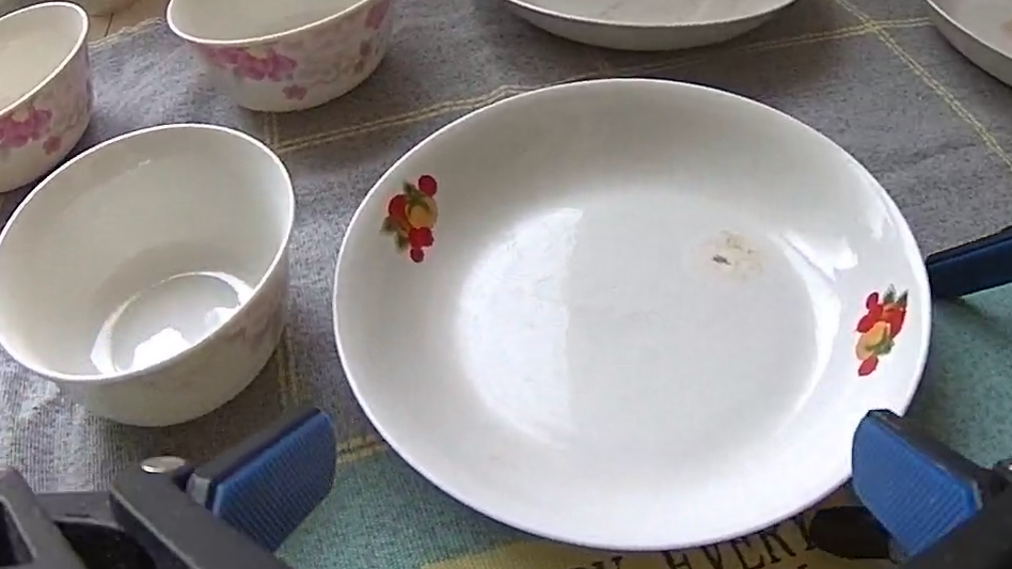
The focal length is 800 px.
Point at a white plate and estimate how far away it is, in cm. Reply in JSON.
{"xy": [606, 335], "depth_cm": 25.1}
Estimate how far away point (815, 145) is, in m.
0.28
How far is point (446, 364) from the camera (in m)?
0.24
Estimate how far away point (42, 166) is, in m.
0.30
